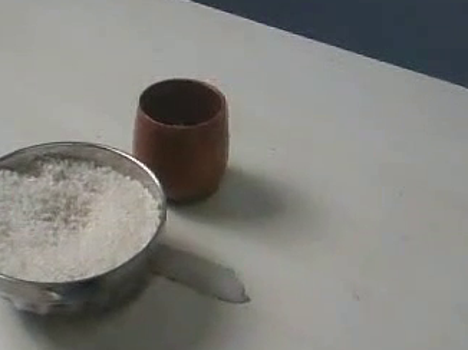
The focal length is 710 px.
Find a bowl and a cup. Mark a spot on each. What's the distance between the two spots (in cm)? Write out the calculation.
Bowl: at (94, 293), depth ≈ 43.2 cm
Cup: at (180, 141), depth ≈ 50.6 cm
Difference in the image plane ≈ 11.7 cm
Depth difference = 50.6 - 43.2 = 7.4 cm
Straight-line distance = √(difference in the image plane² + depth difference²) = √(11.7² + 7.4²) = 13.8 cm
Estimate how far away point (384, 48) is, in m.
0.96
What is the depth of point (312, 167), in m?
0.59
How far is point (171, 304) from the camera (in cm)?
48.7
